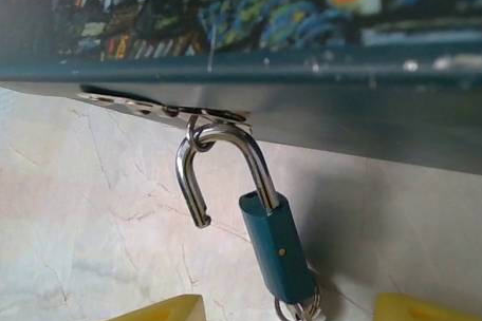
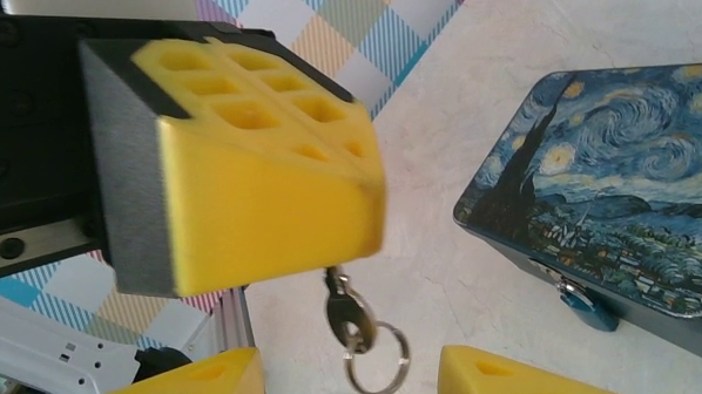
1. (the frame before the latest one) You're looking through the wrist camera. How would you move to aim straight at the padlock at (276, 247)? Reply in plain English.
0.1 inches to the left and 0.4 inches up to line up with the padlock at (276, 247).
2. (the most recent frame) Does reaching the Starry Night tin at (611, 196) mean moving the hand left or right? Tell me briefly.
Right.
